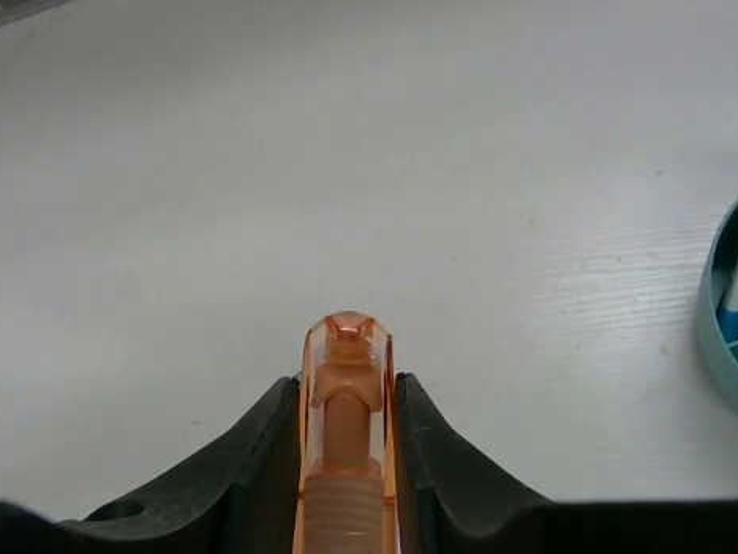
Q1. which is deeper the spot at (506, 373) or the spot at (264, 400)
A) the spot at (264, 400)
B) the spot at (506, 373)
A1. B

Q2. Tell me the distance from the viewpoint to the spot at (468, 62).
A) 49.6 centimeters
B) 23.1 centimeters
A2. A

Q3. How far away does the spot at (481, 235) sit from the point where this was shot?
A) 27.0 centimeters
B) 73.5 centimeters
C) 44.5 centimeters
D) 16.3 centimeters
A3. C

Q4. Depth comparison between the spot at (109, 98) and the spot at (669, 341): which is farther?
A) the spot at (669, 341)
B) the spot at (109, 98)
A4. B

